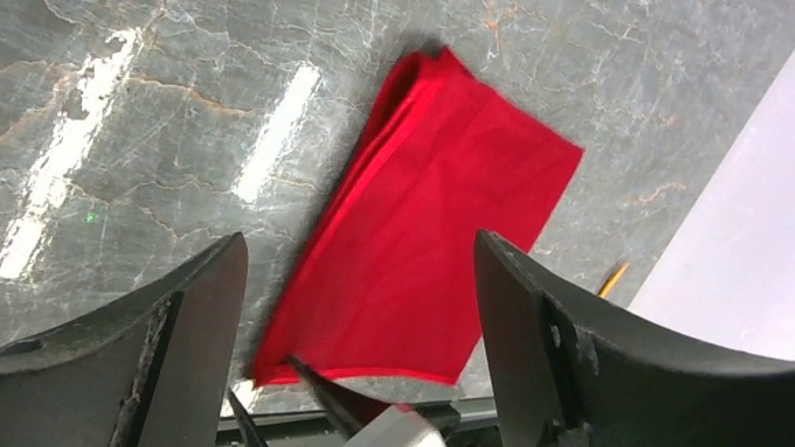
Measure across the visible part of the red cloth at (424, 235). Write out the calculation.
True size ≈ 22.7 cm
Endpoints: (355, 375), (496, 93)
Apparent size = sqrt((496 - 355)^2 + (375 - 93)^2) = 315 px
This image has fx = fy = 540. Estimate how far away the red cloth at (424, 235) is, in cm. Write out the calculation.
Depth = focal length * true size / apparent size = 540 * 22.7 / 315 = 38.9 cm
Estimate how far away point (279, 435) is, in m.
0.389
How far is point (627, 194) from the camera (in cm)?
59.9
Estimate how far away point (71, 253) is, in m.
0.230
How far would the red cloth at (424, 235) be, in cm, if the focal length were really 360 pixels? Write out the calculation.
Depth = focal length * true size / apparent size = 360 * 22.7 / 315 = 25.9 cm
